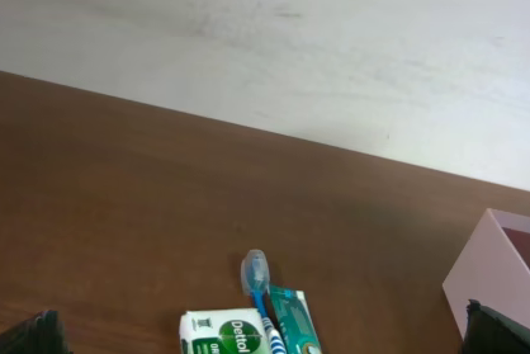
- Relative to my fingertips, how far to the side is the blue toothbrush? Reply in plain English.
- Centering the tool tip on the blue toothbrush calls for a sideways translation of 10mm to the left.
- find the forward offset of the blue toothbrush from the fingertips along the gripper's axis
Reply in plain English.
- The forward distance from the fingertips along the approach axis to the blue toothbrush is 195mm.
